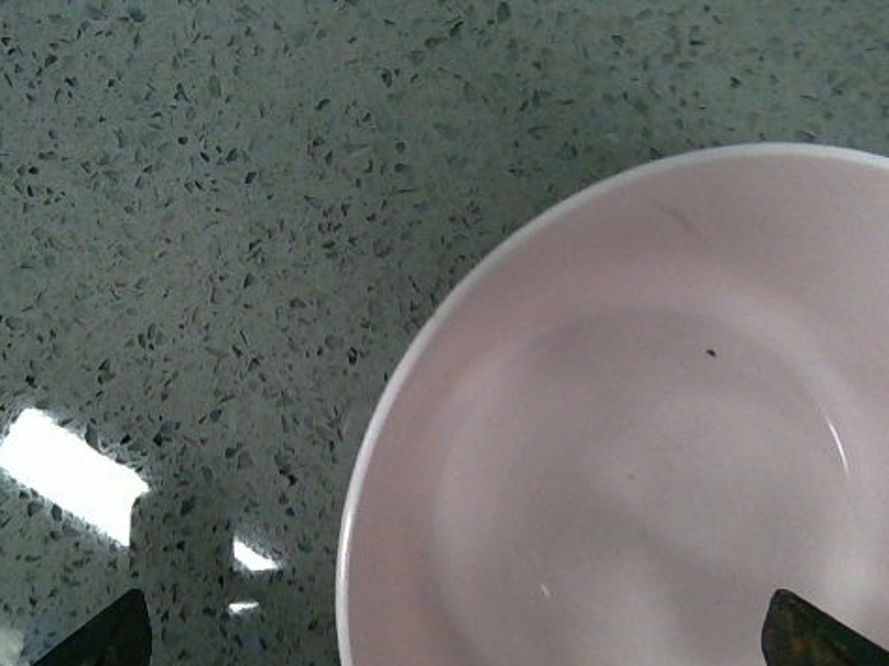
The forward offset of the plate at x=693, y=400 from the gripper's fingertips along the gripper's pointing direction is 0.05 metres.
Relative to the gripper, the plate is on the right.
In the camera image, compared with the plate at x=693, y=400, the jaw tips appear lower.
